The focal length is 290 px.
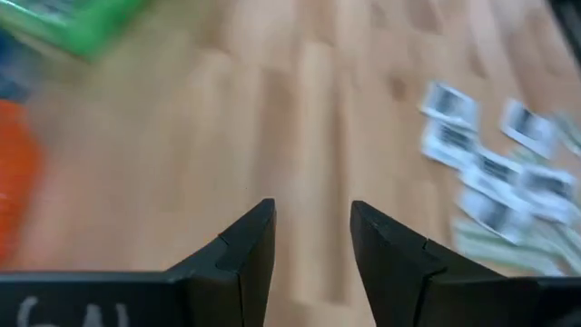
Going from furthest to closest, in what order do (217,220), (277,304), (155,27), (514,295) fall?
(155,27)
(217,220)
(277,304)
(514,295)

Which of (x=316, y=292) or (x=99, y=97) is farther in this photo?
(x=99, y=97)

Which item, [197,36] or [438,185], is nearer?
[438,185]

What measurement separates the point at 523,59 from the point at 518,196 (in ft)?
0.677

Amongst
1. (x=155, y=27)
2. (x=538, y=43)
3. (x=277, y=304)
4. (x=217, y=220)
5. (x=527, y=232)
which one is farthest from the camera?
(x=538, y=43)

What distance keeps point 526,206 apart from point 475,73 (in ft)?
0.558

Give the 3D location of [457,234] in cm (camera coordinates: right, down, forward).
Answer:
(15.0, 6.2, 26.4)

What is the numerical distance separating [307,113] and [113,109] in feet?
0.616

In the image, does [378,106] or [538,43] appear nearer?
[378,106]

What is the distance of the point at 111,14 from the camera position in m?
0.294

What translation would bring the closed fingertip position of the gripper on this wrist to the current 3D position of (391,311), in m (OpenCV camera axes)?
(0.016, 0.018, -0.034)

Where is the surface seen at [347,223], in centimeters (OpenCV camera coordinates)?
(4.8, 5.0, 25.8)

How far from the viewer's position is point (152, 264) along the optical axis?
22.5cm

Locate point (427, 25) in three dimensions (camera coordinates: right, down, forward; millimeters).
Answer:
(177, -184, 382)

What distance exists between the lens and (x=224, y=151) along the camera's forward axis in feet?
0.897

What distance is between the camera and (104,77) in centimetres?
29.1

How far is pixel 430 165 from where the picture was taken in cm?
29.2

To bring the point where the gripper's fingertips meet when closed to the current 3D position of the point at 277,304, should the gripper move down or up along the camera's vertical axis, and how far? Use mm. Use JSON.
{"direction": "down", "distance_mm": 87}

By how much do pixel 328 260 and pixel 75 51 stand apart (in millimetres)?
311

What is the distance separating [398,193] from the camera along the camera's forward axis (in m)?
0.275

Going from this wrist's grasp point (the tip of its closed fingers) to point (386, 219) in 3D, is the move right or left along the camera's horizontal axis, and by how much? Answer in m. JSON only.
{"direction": "right", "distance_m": 0.018}

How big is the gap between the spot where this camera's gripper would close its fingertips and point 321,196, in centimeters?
15.7

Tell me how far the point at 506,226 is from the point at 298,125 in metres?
0.216

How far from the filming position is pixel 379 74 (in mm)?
336

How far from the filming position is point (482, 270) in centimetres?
6.1

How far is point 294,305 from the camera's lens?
0.225 meters

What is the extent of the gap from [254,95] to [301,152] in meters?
0.079
